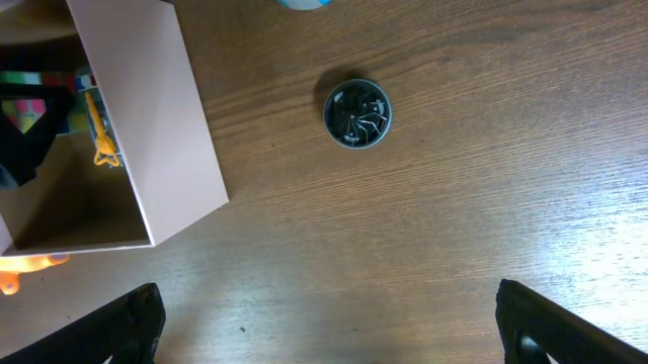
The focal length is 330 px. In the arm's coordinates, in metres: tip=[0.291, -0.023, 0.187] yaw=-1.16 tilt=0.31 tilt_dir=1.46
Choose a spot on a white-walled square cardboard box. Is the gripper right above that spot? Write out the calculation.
White-walled square cardboard box: at (99, 208)
Spot straight below the gripper: (386, 161)
Gap right in the picture ≈ -0.324 m
Gap up in the picture ≈ -0.076 m
Picture right, in the arm's axes = (cos(yaw), sin(yaw)) = (cos(-1.16), sin(-1.16)) = (0.399, -0.917)
Picture up, in the arm's axes = (-sin(yaw), cos(yaw)) = (0.917, 0.399)
Move = gap right · picture right + gap up · picture up = -0.324 · (0.399, -0.917) + (-0.076) · (0.917, 0.399) = (-0.199, 0.267) m
Goal = tip + move = (0.291, -0.023) + (-0.199, 0.267) = (0.092, 0.244) m
Distance to move = √((-0.199)² + 0.267²) = 0.333 m
Lined up (within 0.02 m)? 0.333 ≥ 0.02, so no
